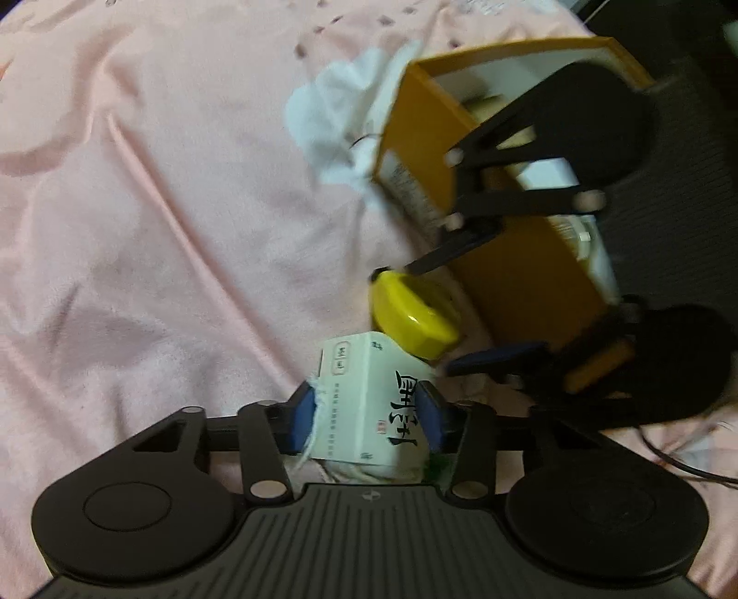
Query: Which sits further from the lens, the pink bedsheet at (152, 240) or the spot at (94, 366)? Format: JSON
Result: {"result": "pink bedsheet at (152, 240)"}
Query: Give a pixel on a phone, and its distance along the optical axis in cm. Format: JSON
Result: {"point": null, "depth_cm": null}
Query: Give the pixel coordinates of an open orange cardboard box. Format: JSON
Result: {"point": [426, 131]}
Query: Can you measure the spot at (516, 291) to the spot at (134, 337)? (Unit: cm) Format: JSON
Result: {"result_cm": 18.6}
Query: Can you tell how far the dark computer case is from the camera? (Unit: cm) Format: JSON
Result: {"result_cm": null}
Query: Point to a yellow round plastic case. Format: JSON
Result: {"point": [413, 314]}
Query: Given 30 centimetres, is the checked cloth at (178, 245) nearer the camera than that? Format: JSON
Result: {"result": null}
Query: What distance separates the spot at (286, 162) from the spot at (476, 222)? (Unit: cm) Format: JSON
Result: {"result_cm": 10.5}
